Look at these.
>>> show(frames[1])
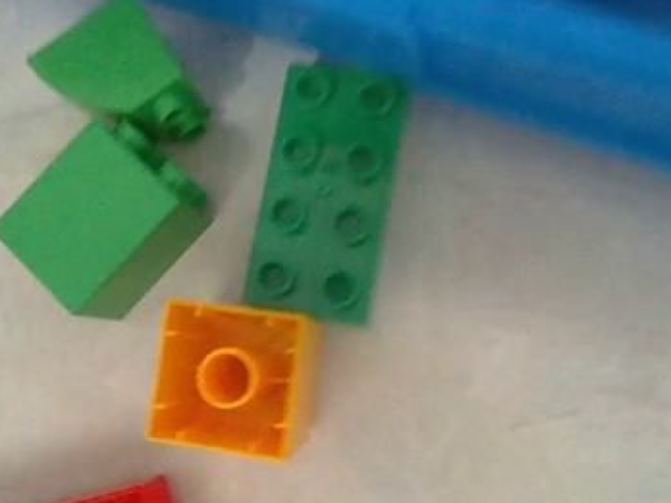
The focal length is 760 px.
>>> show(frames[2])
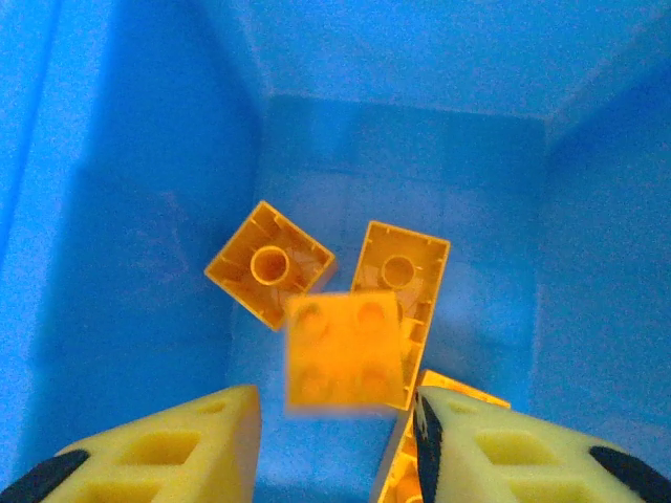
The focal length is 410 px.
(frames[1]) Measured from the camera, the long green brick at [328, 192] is 191 mm away.
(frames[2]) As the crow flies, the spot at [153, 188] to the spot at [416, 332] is 100 mm.
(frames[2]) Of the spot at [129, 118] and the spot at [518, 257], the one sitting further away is the spot at [518, 257].
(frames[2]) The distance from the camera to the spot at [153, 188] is 100 mm.
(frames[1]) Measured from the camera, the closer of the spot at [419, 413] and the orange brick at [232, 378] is the orange brick at [232, 378].
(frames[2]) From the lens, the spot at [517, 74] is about 146 mm away.
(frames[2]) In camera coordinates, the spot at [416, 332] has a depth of 150 mm.
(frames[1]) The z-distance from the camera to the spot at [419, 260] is 204 mm.
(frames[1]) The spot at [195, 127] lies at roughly 206 mm from the camera.
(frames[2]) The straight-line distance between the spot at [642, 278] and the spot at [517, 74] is 80 mm.
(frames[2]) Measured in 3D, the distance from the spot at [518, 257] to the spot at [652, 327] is 67 mm.
